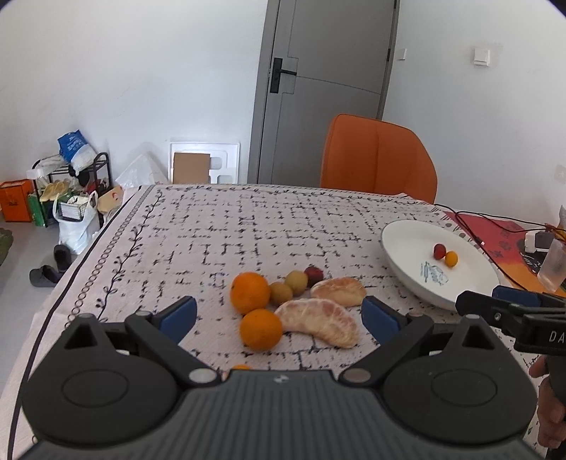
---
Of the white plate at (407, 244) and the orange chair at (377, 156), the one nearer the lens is the white plate.
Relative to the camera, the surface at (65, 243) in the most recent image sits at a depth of 125.7 cm.
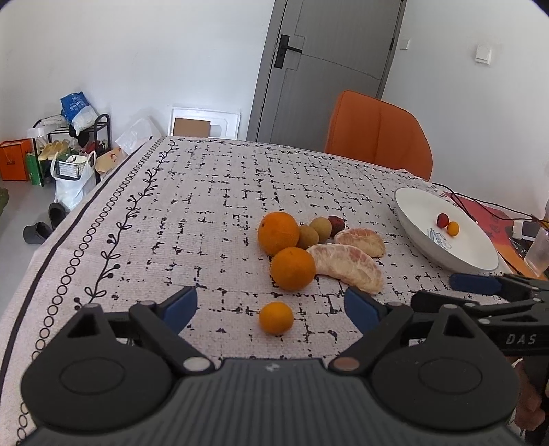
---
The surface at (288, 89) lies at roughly 150.5 cm from the camera.
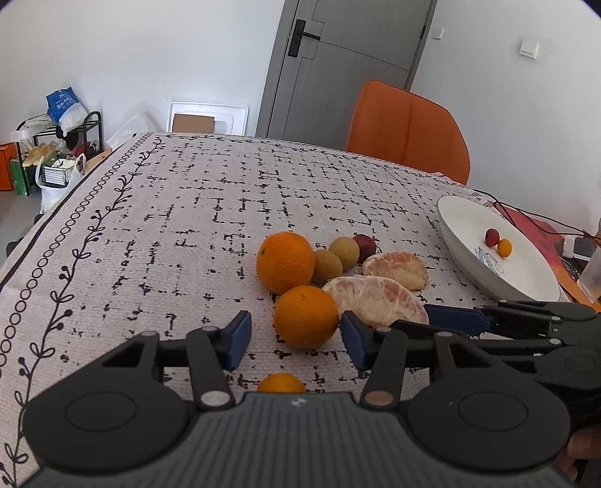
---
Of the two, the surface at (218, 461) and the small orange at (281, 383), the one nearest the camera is the surface at (218, 461).
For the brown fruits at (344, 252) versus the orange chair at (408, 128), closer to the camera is the brown fruits.
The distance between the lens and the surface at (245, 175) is 32.2 cm.
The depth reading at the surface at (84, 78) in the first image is 116.0 cm.
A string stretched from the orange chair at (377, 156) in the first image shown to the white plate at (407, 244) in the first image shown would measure 56.1 cm.
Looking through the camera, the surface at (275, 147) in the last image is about 42.4 cm away.
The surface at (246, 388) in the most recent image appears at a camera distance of 13.7 cm.
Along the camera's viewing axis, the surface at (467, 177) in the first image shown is 96.3 cm out.
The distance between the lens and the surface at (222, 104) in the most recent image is 142.6 cm.
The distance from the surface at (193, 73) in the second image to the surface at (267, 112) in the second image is 56.5 cm.
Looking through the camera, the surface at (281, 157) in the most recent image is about 39.0 cm away.
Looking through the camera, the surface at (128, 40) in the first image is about 110.9 cm away.
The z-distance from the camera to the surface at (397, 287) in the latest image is 19.8 cm.
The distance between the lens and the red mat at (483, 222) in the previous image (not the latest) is 50.9 cm.
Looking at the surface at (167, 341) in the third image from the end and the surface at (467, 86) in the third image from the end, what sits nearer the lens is the surface at (167, 341) in the third image from the end.
